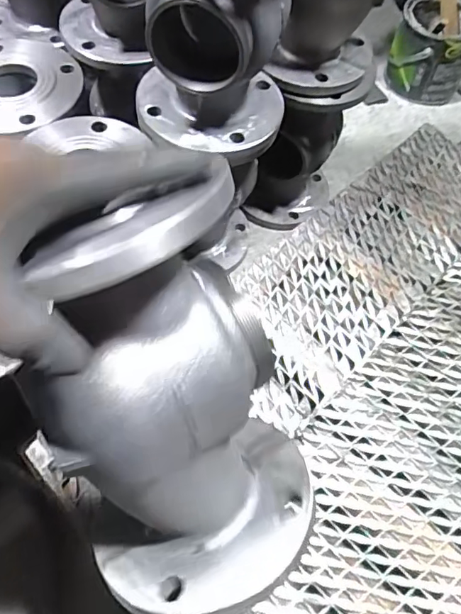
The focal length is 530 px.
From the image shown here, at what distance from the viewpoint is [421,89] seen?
3.601ft

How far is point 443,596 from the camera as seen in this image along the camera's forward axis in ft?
1.642

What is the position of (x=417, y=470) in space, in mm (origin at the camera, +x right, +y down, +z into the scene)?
(181, 157, 550)

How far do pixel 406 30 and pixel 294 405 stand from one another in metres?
0.843

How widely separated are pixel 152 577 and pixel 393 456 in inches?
10.65

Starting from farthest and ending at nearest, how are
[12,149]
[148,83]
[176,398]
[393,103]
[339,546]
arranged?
1. [393,103]
2. [148,83]
3. [339,546]
4. [176,398]
5. [12,149]

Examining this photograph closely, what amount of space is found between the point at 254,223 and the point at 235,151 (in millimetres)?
292

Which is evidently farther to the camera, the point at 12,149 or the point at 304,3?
the point at 304,3

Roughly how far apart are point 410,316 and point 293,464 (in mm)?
266

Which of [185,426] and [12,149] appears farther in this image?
[185,426]

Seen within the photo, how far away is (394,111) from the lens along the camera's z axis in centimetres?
111.2

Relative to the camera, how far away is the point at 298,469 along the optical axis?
1.435 feet

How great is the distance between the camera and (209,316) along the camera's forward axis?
33.0 cm

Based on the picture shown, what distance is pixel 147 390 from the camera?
1.003 feet

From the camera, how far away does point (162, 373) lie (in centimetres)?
30.9

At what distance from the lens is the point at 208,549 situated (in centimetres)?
40.2

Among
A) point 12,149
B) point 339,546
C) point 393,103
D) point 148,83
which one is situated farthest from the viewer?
point 393,103

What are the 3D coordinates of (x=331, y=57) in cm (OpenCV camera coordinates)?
(13.4, -33.1, 67.9)

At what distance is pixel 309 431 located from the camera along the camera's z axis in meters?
0.551

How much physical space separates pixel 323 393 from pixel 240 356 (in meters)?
0.254

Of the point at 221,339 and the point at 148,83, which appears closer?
the point at 221,339

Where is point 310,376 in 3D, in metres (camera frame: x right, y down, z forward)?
(0.084, 0.072, 0.579)

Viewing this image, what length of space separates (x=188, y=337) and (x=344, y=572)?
0.998 feet
